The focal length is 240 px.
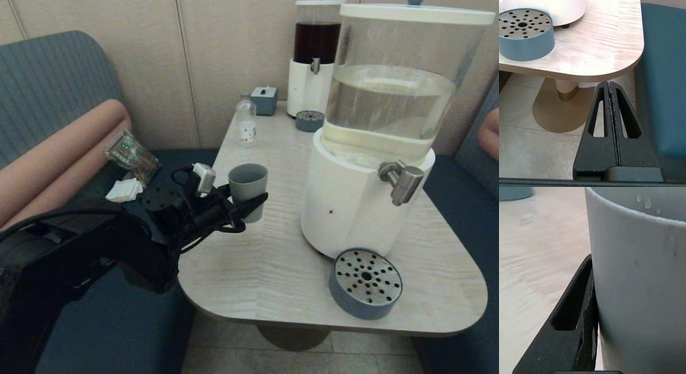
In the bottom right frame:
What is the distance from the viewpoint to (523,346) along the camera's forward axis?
28.4 cm

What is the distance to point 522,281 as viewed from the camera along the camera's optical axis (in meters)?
0.399

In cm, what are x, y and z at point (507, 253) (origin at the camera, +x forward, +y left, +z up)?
(48.0, 15.0, 5.0)

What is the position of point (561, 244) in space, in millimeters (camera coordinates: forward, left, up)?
(507, 60, 74)

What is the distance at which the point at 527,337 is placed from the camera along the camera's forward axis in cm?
29.6

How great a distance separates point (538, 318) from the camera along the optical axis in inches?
12.72

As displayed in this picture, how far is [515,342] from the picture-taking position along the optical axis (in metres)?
0.291

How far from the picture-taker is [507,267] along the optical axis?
0.441 metres

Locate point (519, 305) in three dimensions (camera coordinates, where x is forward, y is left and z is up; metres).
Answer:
(0.349, 0.093, -0.033)

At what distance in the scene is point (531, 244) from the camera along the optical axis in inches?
20.19

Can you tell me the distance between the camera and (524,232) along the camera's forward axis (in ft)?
1.842

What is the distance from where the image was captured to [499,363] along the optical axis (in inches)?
10.60
